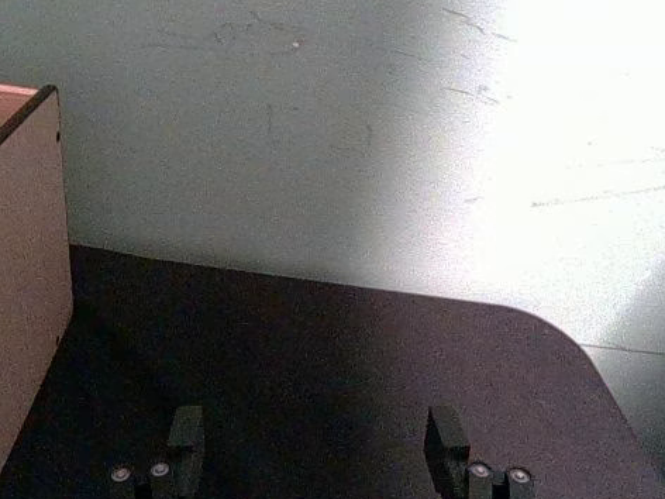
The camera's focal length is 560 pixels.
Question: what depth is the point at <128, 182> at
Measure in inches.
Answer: It's 14.0 in away.

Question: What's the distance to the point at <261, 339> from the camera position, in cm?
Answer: 33.0 cm from the camera.

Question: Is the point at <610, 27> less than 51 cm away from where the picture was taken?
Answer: Yes

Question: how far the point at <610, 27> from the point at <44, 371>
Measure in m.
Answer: Looks like 0.358 m.

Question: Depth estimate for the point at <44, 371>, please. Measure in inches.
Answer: Looks like 10.8 in.

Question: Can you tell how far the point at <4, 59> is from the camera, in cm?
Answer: About 30.6 cm from the camera.

